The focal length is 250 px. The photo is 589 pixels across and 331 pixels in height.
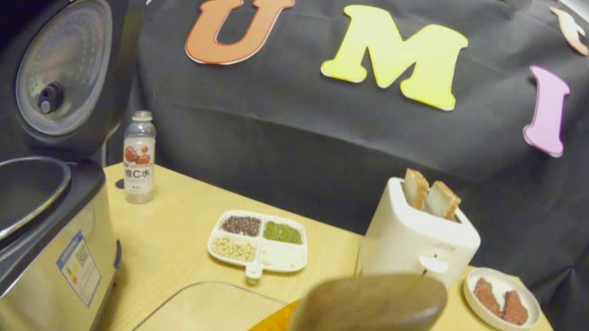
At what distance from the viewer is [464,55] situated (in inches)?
19.83

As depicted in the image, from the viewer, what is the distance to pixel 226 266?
1.018 ft

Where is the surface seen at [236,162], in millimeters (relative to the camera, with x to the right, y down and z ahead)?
(-156, -13, 656)

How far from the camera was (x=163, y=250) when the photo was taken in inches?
12.15

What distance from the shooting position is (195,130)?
65.6 centimetres

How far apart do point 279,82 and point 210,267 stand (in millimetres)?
508

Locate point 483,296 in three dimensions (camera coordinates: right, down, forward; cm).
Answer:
(33.0, 24.8, 28.2)

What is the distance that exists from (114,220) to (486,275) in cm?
73.7

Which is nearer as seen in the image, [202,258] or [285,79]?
[202,258]

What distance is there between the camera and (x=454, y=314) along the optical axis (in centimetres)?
25.6

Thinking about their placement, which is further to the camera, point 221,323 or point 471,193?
point 471,193

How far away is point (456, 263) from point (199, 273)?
324 millimetres

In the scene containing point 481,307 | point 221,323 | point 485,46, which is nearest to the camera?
point 221,323

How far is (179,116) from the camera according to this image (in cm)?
65.3

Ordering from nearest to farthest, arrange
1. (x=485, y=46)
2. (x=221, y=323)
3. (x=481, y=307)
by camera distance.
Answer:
1. (x=221, y=323)
2. (x=481, y=307)
3. (x=485, y=46)

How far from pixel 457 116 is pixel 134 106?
92.3cm

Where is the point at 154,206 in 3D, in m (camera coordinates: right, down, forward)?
(-0.277, 0.077, 0.426)

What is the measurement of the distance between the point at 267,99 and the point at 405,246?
1.697 ft

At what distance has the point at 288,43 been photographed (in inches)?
23.39

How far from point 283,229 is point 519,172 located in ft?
2.080

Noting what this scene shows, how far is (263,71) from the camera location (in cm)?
61.3

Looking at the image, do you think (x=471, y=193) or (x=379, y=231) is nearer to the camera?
(x=379, y=231)

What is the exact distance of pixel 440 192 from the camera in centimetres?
32.2
